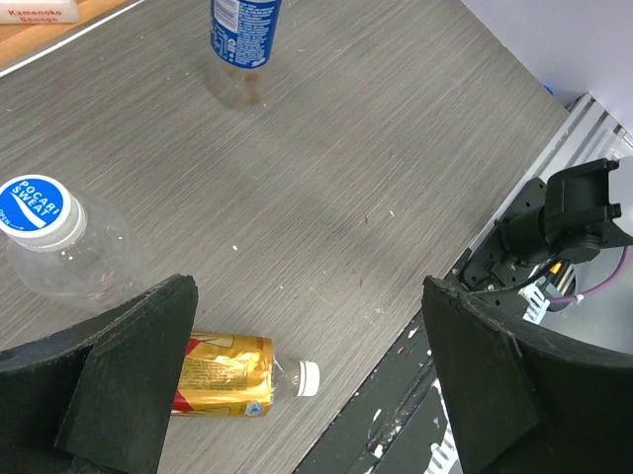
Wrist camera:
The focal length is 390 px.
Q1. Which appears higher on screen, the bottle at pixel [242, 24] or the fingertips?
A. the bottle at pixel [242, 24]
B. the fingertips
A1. A. the bottle at pixel [242, 24]

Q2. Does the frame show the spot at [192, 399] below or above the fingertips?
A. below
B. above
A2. A. below

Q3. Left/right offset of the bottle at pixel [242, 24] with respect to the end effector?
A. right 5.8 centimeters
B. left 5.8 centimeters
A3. B. left 5.8 centimeters

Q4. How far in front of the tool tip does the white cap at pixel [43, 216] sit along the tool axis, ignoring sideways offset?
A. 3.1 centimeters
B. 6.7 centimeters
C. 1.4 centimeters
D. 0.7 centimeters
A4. A. 3.1 centimeters

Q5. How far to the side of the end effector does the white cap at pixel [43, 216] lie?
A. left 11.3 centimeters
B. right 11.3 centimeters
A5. A. left 11.3 centimeters

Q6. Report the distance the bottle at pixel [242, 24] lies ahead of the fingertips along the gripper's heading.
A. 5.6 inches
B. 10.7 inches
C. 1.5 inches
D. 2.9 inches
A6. B. 10.7 inches

